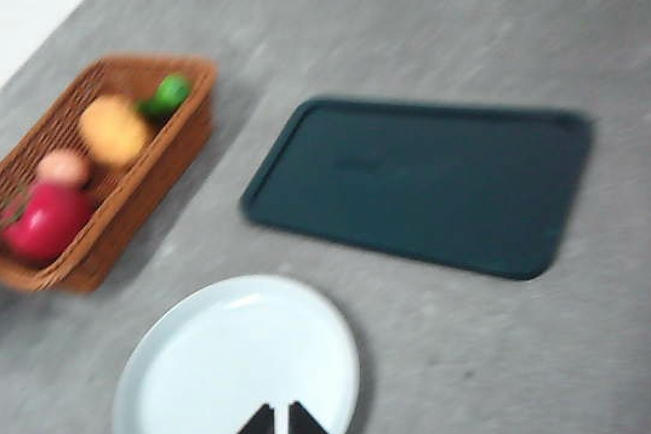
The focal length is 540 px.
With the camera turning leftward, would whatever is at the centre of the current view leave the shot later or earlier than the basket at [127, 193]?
earlier
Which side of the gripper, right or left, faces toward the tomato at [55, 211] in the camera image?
left
